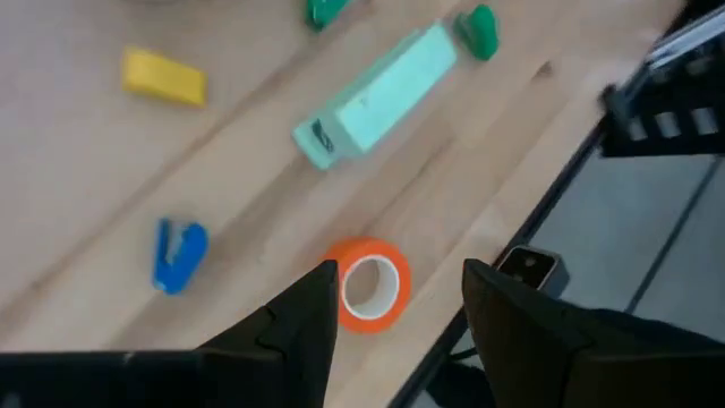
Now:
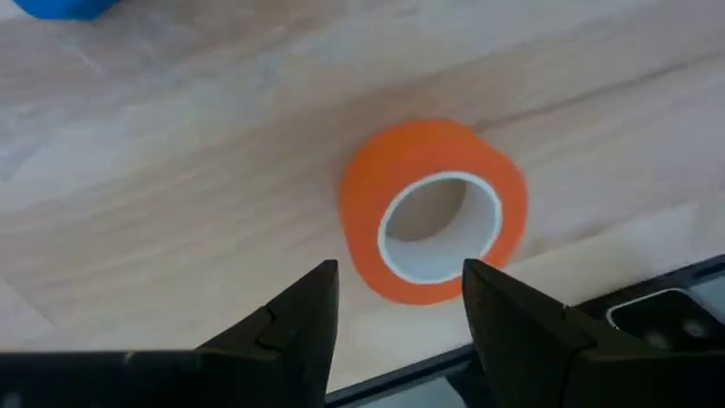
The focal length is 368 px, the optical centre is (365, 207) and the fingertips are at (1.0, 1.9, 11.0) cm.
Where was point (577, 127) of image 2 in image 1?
[407, 206]
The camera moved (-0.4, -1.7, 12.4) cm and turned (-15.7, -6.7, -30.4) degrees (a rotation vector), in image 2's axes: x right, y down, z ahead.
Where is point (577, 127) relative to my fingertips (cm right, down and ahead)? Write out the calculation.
Match in image 1: (407, 206)
Lens distortion: small
Without the rotation = (407, 206) rotated by (15.7, 6.7, 30.4) degrees = (473, 141)
Parallax in x = 473 - 577 = -104 px
Pixels from centre = 473 - 365 = 108 px
Depth = (focal length * move right - pixels from centre * move ahead) / parallax = (368 * (-0.4) - 108 * 12.4) / (-104) = (-147.2 - 1339.2) / (-104) = -1486.4 / (-104) = 14.3 cm
Right of the camera = (x - centre x) * depth / focal length = (577 - 365) * 14.3 / 368 = 8.2 cm
Down from the camera = (y - centre y) * depth / focal length = (127 - 207) * 14.3 / 368 = -3.1 cm
From the fingertips = (right, down, depth) - fingertips = (8.2, -3.1, 14.3) - (1.0, 1.9, 11.0) = (7.2, -5.0, 3.3) cm
Between the fingers? no
